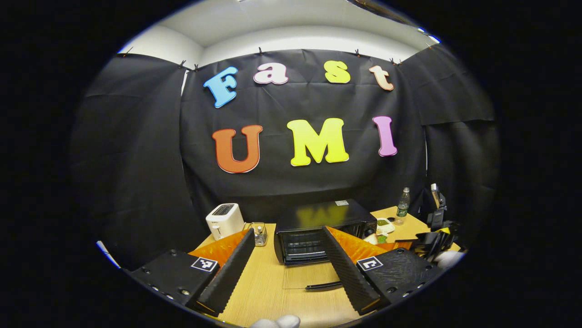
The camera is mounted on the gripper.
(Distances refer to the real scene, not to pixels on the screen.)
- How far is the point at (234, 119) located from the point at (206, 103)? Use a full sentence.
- The straight-line distance between the point at (234, 119) and the point at (206, 103) is 276 mm.
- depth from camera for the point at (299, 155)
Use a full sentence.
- From the lens, the point at (299, 155) is about 785 mm away.
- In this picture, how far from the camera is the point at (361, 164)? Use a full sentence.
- The image puts the point at (361, 164) at a depth of 774 mm.
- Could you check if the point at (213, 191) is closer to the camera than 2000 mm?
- yes
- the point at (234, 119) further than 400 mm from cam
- yes
